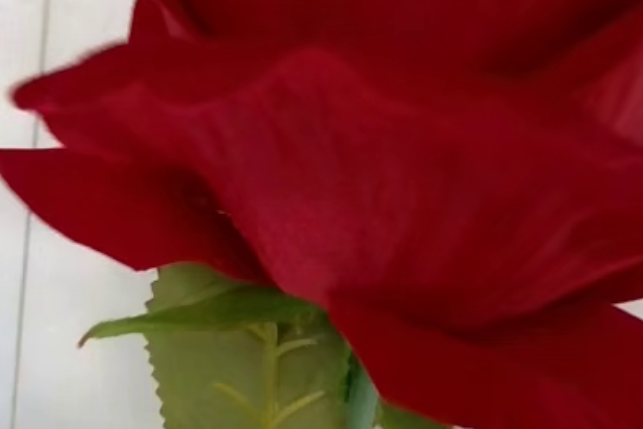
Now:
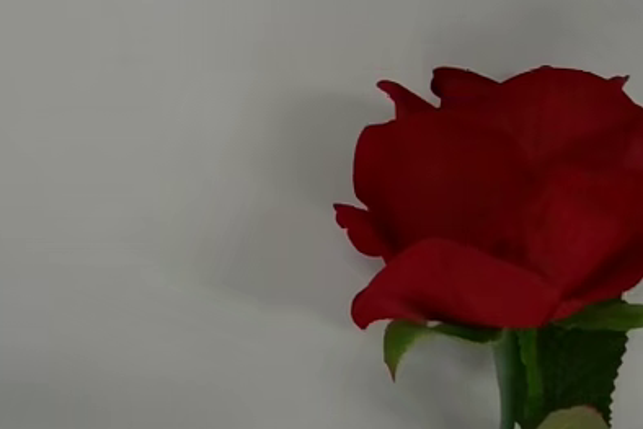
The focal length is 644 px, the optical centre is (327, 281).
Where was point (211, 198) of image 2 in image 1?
out of view
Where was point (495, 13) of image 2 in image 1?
out of view
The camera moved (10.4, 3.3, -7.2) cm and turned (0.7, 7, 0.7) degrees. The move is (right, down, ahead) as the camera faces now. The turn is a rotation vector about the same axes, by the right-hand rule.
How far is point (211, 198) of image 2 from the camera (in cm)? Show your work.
Same point in image 1: out of view, so can't triangulate
Depth by eye: about 19.7 cm
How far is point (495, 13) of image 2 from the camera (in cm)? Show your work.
Same point in image 1: out of view, so can't triangulate
Depth by eye: about 18.1 cm
